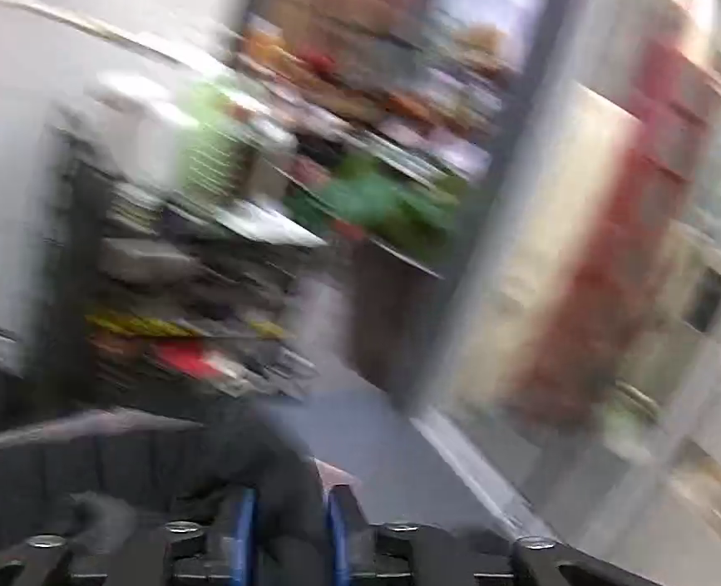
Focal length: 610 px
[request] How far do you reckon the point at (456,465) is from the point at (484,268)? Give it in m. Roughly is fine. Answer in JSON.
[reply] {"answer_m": 0.66}
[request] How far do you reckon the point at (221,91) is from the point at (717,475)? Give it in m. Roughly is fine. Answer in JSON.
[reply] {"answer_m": 1.40}
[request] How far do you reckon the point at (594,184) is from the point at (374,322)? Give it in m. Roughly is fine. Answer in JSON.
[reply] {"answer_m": 0.99}
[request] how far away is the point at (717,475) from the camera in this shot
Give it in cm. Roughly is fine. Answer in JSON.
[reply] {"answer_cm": 133}
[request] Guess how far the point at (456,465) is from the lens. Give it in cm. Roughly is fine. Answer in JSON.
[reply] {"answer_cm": 202}
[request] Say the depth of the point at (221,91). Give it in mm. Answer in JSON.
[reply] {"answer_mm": 935}
